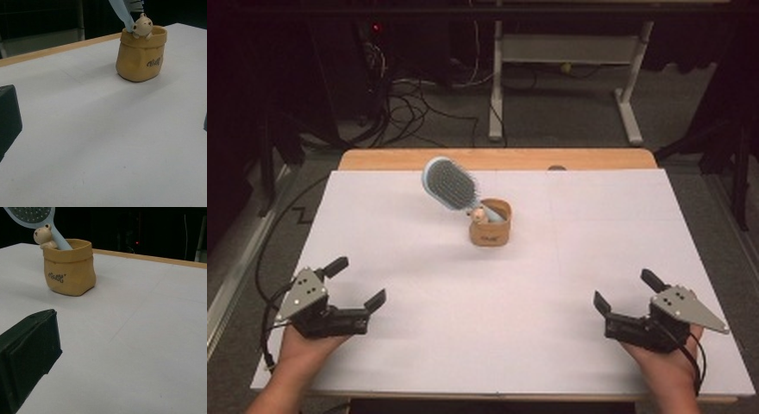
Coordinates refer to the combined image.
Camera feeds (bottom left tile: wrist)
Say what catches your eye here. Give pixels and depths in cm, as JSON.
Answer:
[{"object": "holder", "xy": [69, 267], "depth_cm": 29.5}, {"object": "brush", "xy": [33, 218], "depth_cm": 30.4}]

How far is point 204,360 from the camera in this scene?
17.8 centimetres

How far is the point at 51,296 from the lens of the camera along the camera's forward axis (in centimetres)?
33.1

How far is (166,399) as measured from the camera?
0.15m

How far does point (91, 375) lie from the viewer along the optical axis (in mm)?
184

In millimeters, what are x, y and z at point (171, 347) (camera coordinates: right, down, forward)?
(75, 41, 200)

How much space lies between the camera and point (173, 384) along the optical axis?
0.16 m

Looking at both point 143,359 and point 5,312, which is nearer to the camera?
point 143,359

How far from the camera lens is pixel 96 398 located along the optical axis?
0.16 metres

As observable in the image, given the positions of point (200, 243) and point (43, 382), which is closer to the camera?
point (43, 382)

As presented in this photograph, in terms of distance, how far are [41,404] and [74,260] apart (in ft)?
0.65

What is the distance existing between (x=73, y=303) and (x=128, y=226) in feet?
6.20

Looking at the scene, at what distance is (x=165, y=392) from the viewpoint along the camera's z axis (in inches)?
6.19

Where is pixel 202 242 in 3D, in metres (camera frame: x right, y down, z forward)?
(0.820, -0.567, 1.447)

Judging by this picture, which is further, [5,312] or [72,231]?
[72,231]

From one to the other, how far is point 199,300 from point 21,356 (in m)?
0.27

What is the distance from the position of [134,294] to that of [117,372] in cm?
15.8

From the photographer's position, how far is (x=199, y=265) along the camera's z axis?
0.43m
